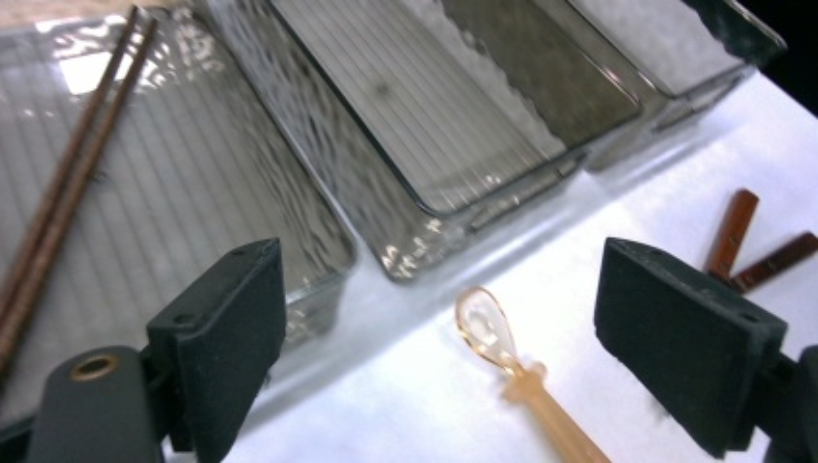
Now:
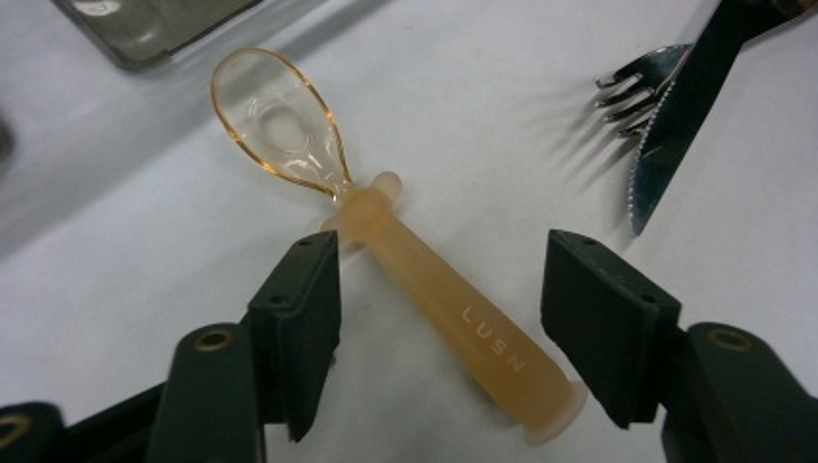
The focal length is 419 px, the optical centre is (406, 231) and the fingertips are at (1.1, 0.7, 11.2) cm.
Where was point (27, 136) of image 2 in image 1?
[342, 311]
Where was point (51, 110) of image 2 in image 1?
[353, 298]
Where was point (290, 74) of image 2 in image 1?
[483, 293]
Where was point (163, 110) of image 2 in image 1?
[411, 305]
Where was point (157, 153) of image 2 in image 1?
[408, 330]
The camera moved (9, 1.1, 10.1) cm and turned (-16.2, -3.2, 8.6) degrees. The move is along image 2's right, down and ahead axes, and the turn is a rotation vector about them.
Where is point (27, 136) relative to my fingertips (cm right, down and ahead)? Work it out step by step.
In image 1: (342, 311)
Lens distortion: small
Without the rotation = (342, 311) rotated by (16.2, 3.2, -8.6) degrees = (370, 198)
Disparity in x = 370 - 27 = 343 px
Pixels from centre = 370 - 406 = -36 px
Depth = (focal length × move right - pixels from centre × move ahead) / disparity = (419 × 9 - (-36) × 10.1) / 343 = (3771 - (-363.6)) / 343 = 4134.6 / 343 = 12.1 cm
Right of the camera ≈ -11.1 cm
Down from the camera ≈ -2.8 cm
Offset = (right, down, depth) - fingertips = (-11.1, -2.8, 12.1) - (1.1, 0.7, 11.2) = (-12.2, -3.5, 0.9) cm
Between the fingers? no
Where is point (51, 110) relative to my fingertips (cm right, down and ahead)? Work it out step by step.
In image 1: (353, 298)
Lens distortion: small
Without the rotation = (353, 298) rotated by (16.2, 3.2, -8.6) degrees = (379, 184)
Disparity in x = 379 - 51 = 328 px
Pixels from centre = 379 - 406 = -27 px
Depth = (focal length × move right - pixels from centre × move ahead) / disparity = (419 × 9 - (-27) × 10.1) / 328 = (3771 - (-272.7)) / 328 = 4043.7 / 328 = 12.3 cm
Right of the camera ≈ -10.6 cm
Down from the camera ≈ -3.6 cm
Offset = (right, down, depth) - fingertips = (-10.6, -3.6, 12.3) - (1.1, 0.7, 11.2) = (-11.7, -4.3, 1.1) cm
Between the fingers? no
